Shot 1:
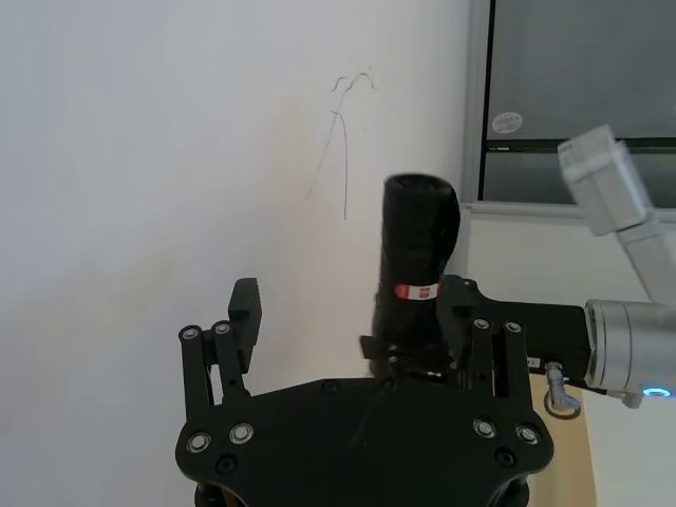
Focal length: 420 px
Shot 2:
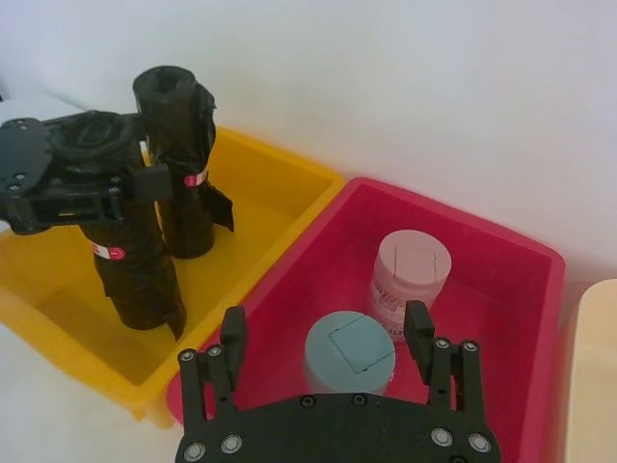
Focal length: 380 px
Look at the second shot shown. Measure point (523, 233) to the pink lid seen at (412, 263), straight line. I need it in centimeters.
12 centimetres
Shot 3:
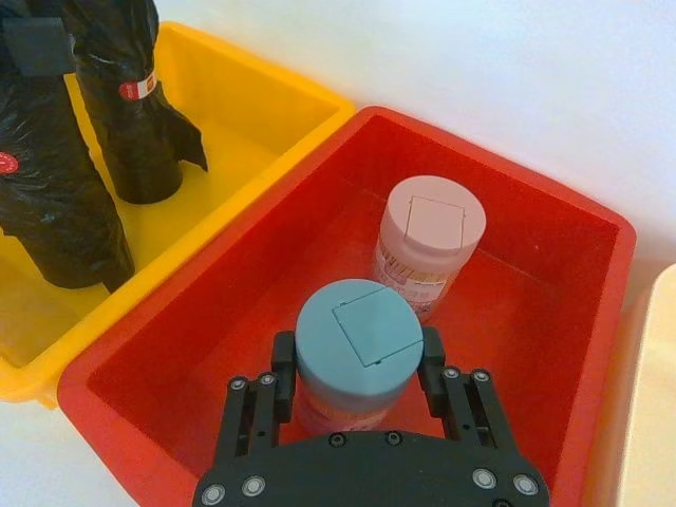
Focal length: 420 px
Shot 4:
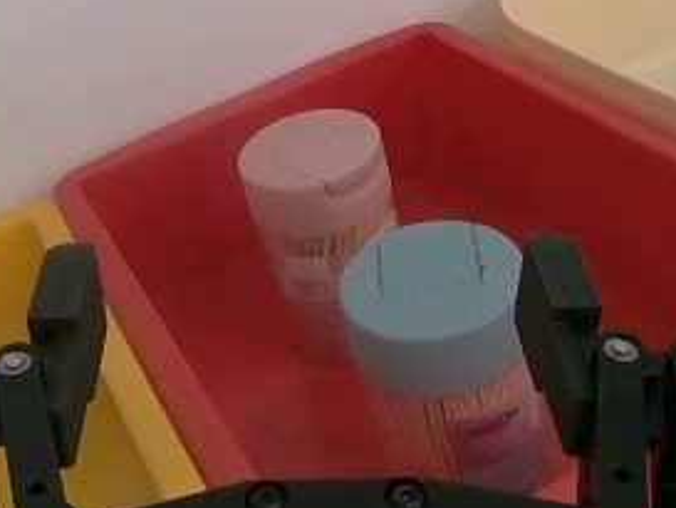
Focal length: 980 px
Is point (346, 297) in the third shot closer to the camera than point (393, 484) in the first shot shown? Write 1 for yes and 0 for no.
0
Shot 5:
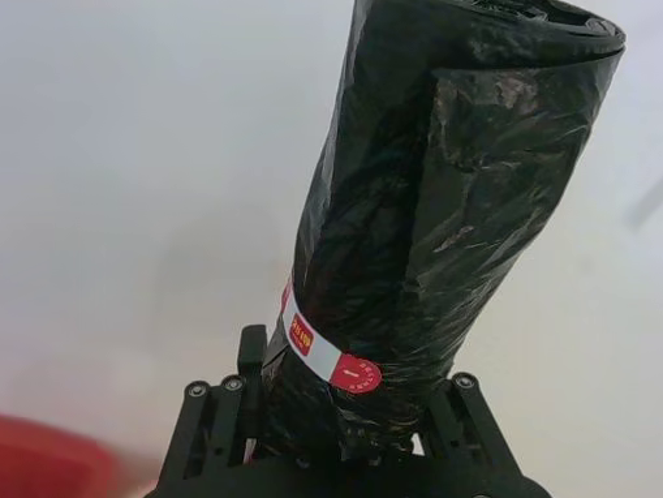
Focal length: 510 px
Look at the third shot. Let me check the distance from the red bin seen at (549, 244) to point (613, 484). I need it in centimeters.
15 centimetres
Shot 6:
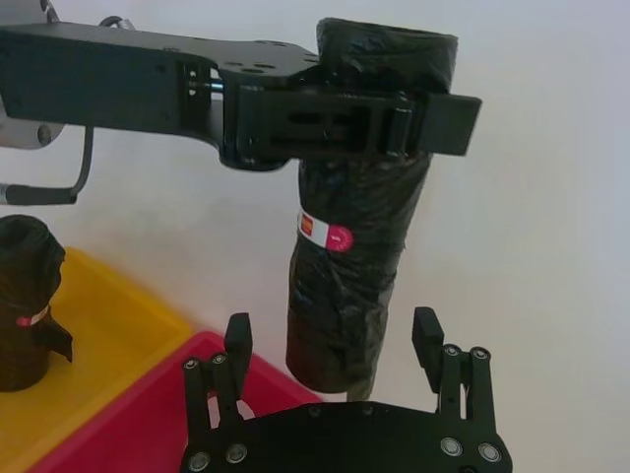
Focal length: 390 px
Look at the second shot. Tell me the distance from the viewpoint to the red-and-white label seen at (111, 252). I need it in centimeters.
23 centimetres
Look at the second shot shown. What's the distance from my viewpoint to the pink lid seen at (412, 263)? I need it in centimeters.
25 centimetres
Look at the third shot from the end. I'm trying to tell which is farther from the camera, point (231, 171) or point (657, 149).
point (231, 171)
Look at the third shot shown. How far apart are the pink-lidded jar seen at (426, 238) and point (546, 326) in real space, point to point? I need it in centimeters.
11 centimetres
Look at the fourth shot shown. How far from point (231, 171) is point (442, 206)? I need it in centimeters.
9 centimetres
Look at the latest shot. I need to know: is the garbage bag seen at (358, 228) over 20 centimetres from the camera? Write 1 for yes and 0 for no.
0
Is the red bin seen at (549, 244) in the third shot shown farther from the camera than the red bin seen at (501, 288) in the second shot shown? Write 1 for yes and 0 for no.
0
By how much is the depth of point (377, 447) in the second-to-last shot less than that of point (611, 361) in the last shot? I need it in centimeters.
13 centimetres
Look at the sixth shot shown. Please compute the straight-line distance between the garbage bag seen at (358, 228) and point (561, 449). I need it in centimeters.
27 centimetres
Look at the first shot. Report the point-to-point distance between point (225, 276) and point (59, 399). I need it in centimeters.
12 centimetres
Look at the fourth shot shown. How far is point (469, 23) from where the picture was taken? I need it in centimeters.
46 centimetres
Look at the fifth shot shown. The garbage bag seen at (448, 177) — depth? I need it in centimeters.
8 centimetres
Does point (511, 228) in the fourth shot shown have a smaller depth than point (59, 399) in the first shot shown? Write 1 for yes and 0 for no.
0
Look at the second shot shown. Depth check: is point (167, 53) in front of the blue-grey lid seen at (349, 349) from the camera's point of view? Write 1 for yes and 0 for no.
0
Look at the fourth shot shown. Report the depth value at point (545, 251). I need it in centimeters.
17 centimetres
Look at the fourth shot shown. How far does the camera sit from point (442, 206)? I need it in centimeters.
43 centimetres
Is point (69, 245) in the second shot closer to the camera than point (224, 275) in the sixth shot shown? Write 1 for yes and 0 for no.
1
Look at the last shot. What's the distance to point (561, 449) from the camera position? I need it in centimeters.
28 centimetres
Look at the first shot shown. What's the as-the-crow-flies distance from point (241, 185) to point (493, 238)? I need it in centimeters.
73 centimetres
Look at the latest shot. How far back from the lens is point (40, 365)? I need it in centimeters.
34 centimetres
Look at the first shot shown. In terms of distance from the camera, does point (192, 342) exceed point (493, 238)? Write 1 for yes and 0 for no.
0
